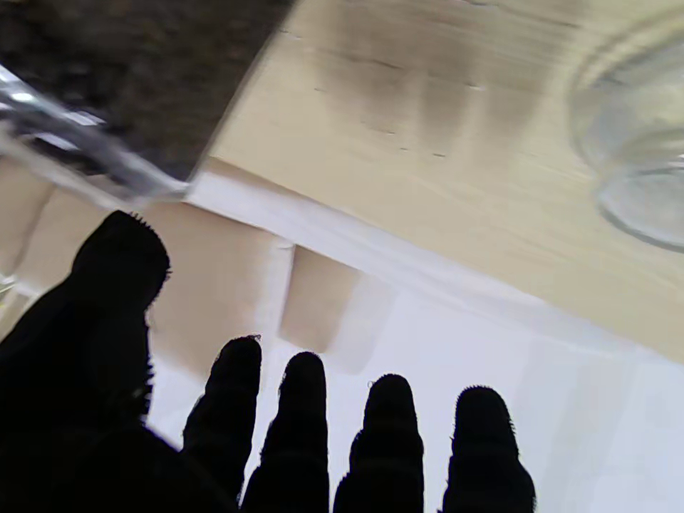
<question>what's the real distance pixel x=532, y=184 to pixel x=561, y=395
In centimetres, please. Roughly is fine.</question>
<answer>27</answer>
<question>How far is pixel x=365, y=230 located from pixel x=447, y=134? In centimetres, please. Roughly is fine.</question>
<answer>24</answer>
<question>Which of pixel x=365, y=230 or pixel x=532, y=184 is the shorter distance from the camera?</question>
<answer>pixel x=532, y=184</answer>
